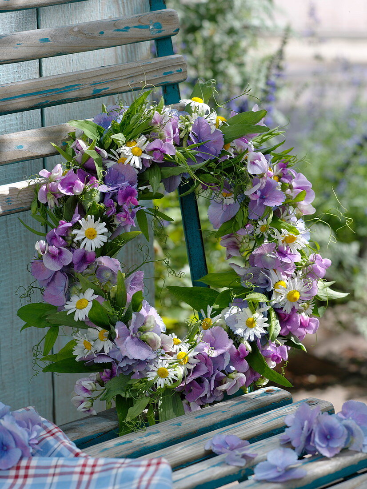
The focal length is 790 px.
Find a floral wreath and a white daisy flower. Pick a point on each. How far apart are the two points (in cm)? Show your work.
Floral wreath: at (117, 298), depth ≈ 77.3 cm
White daisy flower: at (247, 322), depth ≈ 81.1 cm
Gap across the image ≈ 13.2 cm
Depth gap = 81.1 − 77.3 = 3.8 cm
Distance = √(gap across the image² + depth gap²) = √(13.2² + 3.8²) = 13.7 cm
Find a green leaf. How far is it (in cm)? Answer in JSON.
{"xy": [74, 366], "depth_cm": 79.4}
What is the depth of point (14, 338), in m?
0.93
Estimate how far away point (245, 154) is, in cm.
82.6
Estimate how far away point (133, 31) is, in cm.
84.9
